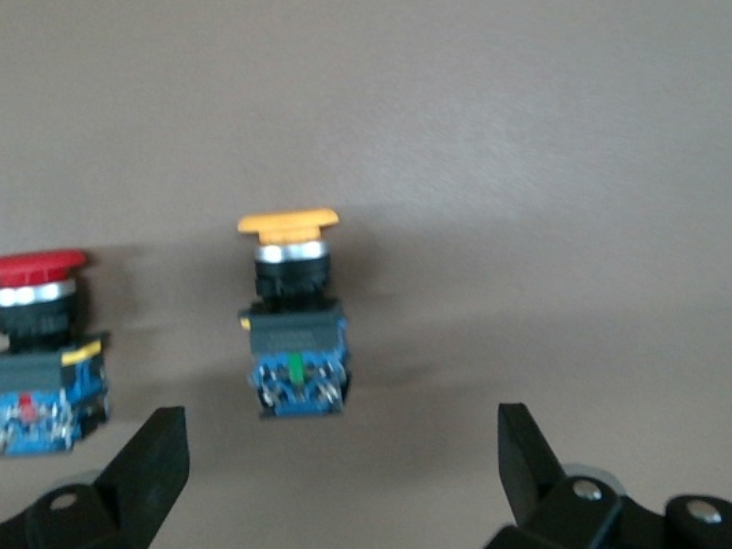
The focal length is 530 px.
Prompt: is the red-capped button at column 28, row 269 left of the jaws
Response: yes

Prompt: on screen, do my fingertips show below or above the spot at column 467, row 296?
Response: below

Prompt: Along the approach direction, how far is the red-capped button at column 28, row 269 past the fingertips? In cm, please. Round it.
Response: ~4 centimeters

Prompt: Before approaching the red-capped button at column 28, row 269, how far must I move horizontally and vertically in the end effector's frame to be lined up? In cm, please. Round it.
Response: left: 12 centimeters, then up: 4 centimeters

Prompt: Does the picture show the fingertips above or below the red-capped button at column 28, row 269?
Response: below

